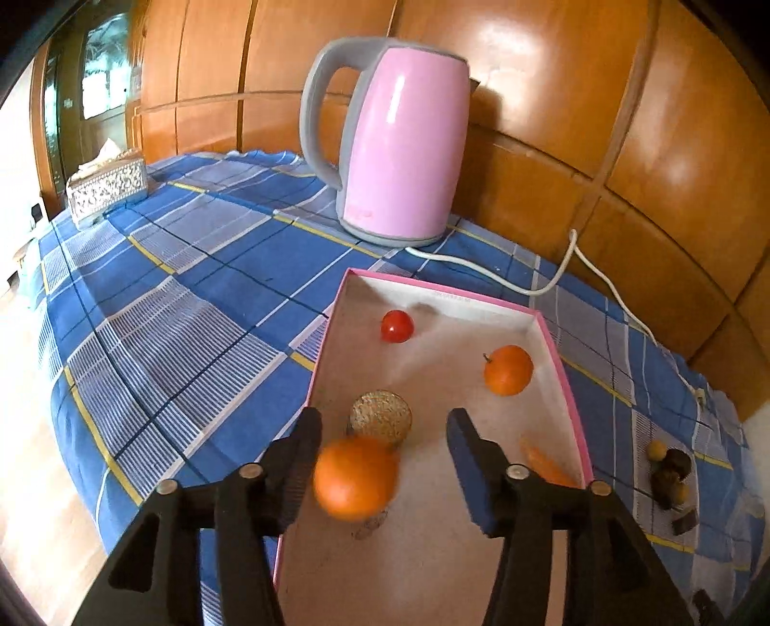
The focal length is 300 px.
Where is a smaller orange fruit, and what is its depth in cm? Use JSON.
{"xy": [508, 370], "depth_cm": 19.7}
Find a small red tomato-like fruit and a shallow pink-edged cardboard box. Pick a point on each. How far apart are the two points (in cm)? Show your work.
Small red tomato-like fruit: at (397, 326), depth: about 22.3 cm
Shallow pink-edged cardboard box: at (563, 381), depth: about 20.5 cm
Gap in the image plane: about 14.2 cm
Depth gap = 22.3 - 20.5 = 1.8 cm
Straight-line distance = sqrt(gap in the image plane^2 + depth gap^2) = sqrt(14.2^2 + 1.8^2) = 14.3 cm
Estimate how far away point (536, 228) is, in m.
0.41
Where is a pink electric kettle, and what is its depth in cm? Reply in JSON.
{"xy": [400, 145], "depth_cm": 25.6}
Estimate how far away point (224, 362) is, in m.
0.20
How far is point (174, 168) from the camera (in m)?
0.49
